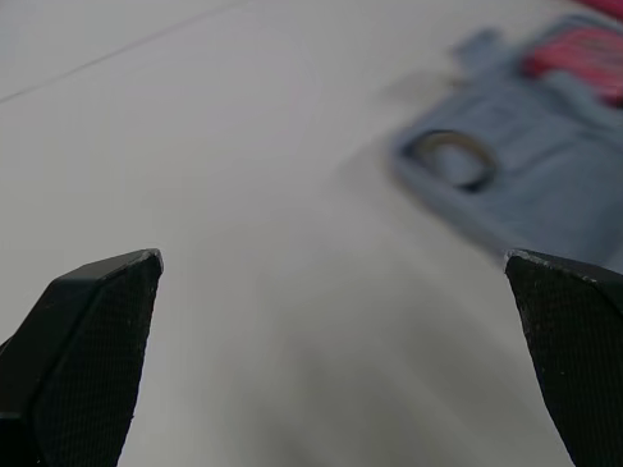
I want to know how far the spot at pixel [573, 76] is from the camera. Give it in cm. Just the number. 30.4
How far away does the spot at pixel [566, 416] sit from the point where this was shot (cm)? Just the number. 8.3
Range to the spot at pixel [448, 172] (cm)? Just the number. 26.3
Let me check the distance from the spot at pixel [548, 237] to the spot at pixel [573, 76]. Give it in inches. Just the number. 4.7
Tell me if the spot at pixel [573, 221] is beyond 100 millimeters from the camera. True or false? true
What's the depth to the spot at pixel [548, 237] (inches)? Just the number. 9.6
